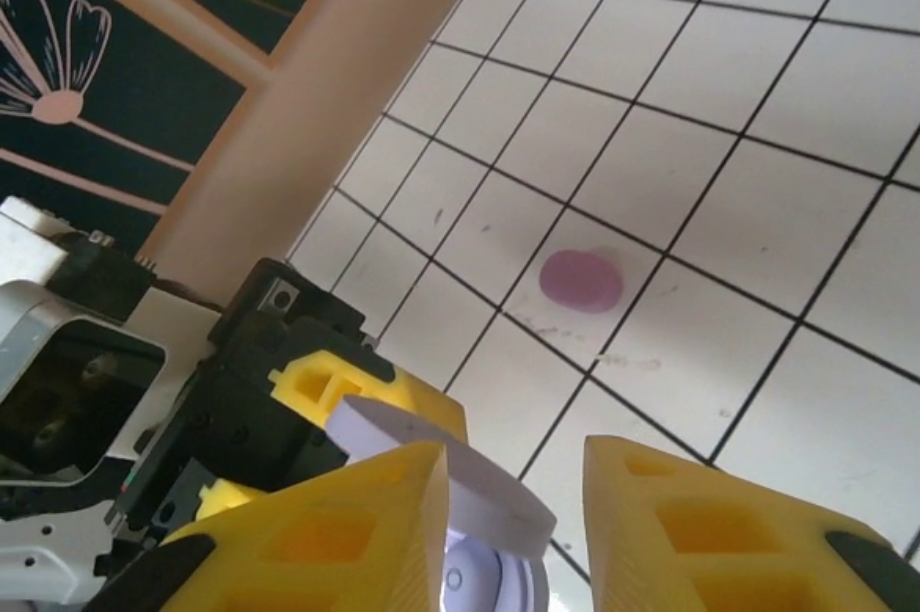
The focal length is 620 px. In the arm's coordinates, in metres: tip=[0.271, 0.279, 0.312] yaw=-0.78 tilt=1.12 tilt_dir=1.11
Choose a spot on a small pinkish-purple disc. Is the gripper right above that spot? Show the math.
Small pinkish-purple disc: pixel (581, 281)
Spot straight below the gripper: (846, 573)
Error right in the picture ≈ -0.114 m
Error up in the picture ≈ 0.187 m
Picture right, in the arm's axes = (cos(yaw), sin(yaw)) = (cos(-0.78), sin(-0.78)) = (0.711, -0.703)
Picture up, in the arm's axes = (-sin(yaw), cos(yaw)) = (0.703, 0.711)
Move = error right × picture right + error up × picture up = -0.114 × (0.711, -0.703) + 0.187 × (0.703, 0.711) = (0.050, 0.213) m
Target = tip + move = (0.271, 0.279) + (0.050, 0.213) = (0.321, 0.492) m
Length of the move = √(0.050² + 0.213²) = 0.219 m
Lined up (within 0.02 m)? 0.219 ≥ 0.02, so no
